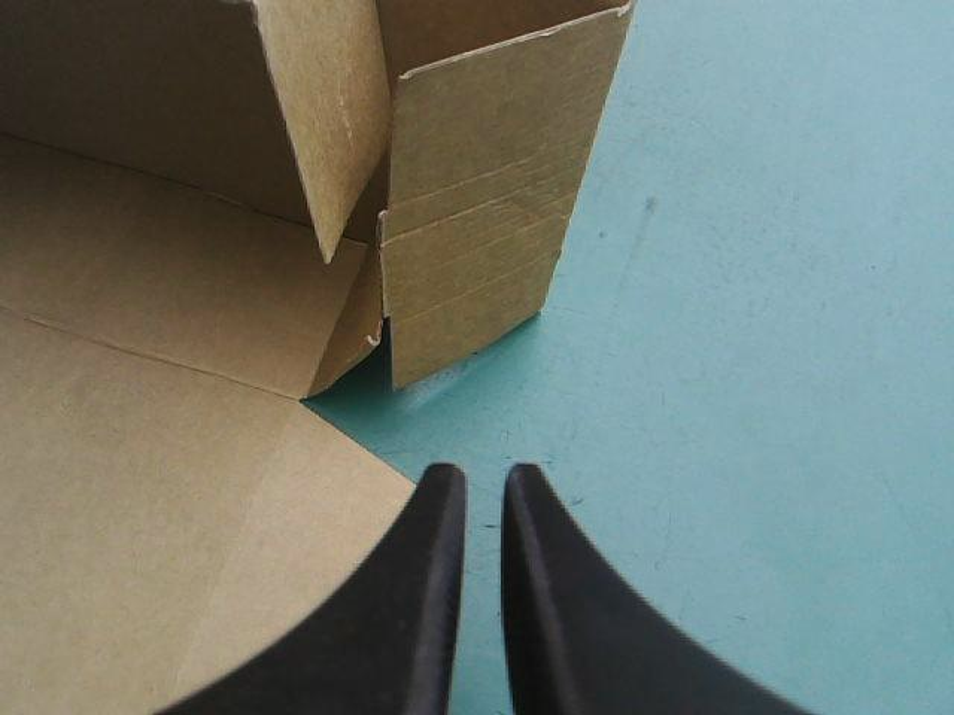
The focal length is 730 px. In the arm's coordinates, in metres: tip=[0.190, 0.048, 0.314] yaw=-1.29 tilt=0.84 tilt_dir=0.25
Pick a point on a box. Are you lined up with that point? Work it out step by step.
Box: at (243, 182)
Going straight down, the gripper lands at: (450, 633)
Error right in the image ≈ -0.117 m
Error up in the image ≈ 0.215 m
Image right, in the arm's axes = (cos(yaw), sin(yaw)) = (cos(-1.29), sin(-1.29)) = (0.277, -0.961)
Image up, in the arm's axes = (-sin(yaw), cos(yaw)) = (0.961, 0.277)
Move = error right × image right + error up × image up = -0.117 × (0.277, -0.961) + 0.215 × (0.961, 0.277) = (0.174, 0.172) m
New position = tip + move = (0.190, 0.048) + (0.174, 0.172) = (0.364, 0.220) m
Length of the move = √(0.174² + 0.172²) = 0.245 m
Lined up (within 0.02 m)? 0.245 ≥ 0.02, so no
